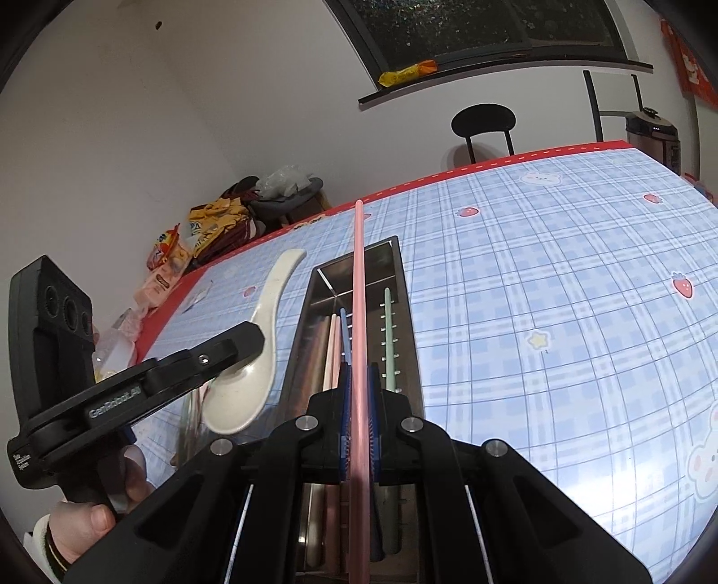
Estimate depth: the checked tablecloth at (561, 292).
0.175 m
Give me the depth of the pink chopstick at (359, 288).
0.156 m
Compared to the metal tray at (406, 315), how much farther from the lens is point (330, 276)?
0.107 m
